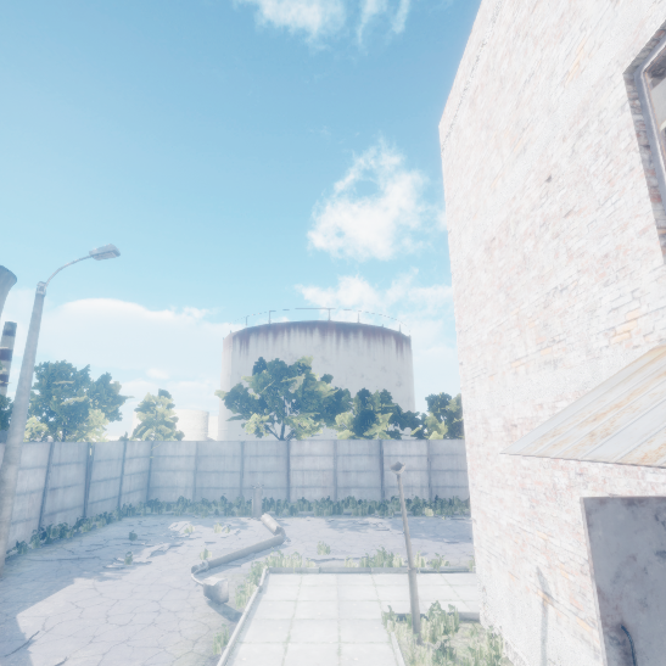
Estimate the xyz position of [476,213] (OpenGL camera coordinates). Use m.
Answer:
(3.06, 2.52, -8.46)

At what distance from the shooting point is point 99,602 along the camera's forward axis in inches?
359

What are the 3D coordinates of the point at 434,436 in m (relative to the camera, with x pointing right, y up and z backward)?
(7.36, -7.62, -28.28)

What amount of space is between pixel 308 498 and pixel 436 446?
8600 mm

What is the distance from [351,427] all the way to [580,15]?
29230 millimetres

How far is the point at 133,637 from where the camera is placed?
7458mm

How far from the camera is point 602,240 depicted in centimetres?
459

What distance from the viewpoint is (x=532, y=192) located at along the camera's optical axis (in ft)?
20.2

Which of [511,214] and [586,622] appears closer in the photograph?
[586,622]

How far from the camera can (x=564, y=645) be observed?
5.18m

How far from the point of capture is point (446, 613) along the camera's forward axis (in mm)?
7841

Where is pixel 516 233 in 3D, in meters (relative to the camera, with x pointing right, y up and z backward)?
(3.08, 1.66, -6.66)

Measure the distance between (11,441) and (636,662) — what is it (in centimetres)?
1484

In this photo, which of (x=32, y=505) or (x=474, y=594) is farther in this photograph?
(x=32, y=505)

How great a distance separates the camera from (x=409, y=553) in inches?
298

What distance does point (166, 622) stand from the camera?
8.07 metres

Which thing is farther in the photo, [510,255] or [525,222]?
[510,255]

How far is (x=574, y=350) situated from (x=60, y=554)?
54.0 ft

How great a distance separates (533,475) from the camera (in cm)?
602

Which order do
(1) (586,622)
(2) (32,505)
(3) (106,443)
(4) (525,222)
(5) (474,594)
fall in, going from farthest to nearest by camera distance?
(3) (106,443)
(2) (32,505)
(5) (474,594)
(4) (525,222)
(1) (586,622)

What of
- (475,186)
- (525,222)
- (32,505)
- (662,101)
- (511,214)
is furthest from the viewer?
(32,505)

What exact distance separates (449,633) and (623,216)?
318 inches

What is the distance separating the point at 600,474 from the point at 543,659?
341 cm
